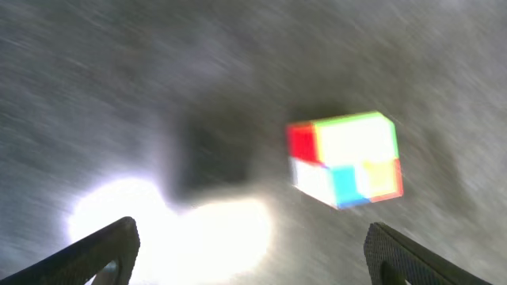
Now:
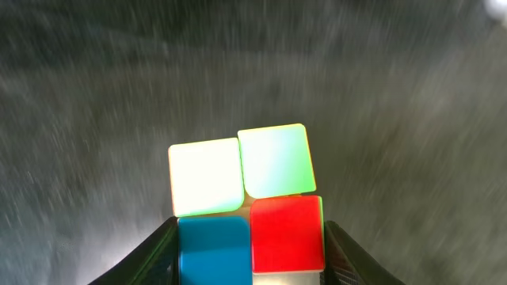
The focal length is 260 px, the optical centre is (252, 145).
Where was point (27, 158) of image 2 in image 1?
[49, 33]
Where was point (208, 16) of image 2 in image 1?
out of view
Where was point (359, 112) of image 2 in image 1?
out of view
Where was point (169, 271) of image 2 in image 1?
on the gripper
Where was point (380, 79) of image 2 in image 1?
out of view
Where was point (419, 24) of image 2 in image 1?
out of view
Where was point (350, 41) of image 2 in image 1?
out of view
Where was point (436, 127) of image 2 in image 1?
[444, 15]
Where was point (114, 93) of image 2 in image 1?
out of view
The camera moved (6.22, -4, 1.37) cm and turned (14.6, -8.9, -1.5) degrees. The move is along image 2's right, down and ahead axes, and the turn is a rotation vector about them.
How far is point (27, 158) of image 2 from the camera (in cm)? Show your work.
In image 1: (49, 33)
Lens distortion: small
With the camera's turn undone = (49, 33) rotated by (-14.6, 8.9, 1.5) degrees = (120, 108)
Shift in x = 120 - 27 = 93 px
Pixels from centre = 120 - 252 = -132 px
Depth = (focal length × move right - pixels from centre × move ahead) / shift = (260 × 6.22 - (-132) × 1.37) / 93 = (1617.2 - (-180.84)) / 93 = 1798.04 / 93 = 19.3 cm
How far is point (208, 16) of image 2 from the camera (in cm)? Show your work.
In image 1: out of view, so can't triangulate
Estimated depth ≈ 22.6 cm
